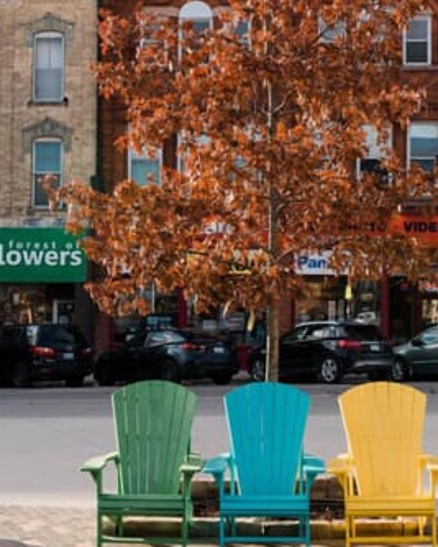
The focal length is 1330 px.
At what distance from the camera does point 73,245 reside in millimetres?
35664

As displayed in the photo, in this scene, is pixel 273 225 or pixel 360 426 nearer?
pixel 360 426

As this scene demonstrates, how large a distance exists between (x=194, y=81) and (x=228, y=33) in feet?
2.23

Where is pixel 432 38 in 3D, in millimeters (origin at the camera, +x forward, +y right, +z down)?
(35442, 5741, -6310)

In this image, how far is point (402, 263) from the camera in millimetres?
11137

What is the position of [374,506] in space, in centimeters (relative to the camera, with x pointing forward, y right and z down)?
(914, 106, 159)

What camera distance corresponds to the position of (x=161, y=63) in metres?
11.5

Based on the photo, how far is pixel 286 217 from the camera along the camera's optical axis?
37.5 ft

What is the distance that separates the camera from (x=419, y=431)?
956 centimetres

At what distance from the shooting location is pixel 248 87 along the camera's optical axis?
11118 mm

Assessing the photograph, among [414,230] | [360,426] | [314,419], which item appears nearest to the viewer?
[360,426]

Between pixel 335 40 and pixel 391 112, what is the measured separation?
0.80m

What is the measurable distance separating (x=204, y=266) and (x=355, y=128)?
1.70 metres

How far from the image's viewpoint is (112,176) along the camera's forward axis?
36255 millimetres

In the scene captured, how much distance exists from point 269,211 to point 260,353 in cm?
1928

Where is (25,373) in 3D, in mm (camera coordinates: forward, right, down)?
(28955, -4165, 2147)

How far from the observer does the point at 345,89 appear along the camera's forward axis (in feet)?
36.1

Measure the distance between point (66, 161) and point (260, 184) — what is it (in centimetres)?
2569

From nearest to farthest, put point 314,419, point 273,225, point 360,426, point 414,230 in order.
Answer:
point 360,426, point 273,225, point 314,419, point 414,230

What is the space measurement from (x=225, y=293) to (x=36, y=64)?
2630 cm

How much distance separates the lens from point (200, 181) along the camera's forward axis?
11.0 m

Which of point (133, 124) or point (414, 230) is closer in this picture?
point (133, 124)

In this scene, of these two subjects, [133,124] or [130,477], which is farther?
[133,124]
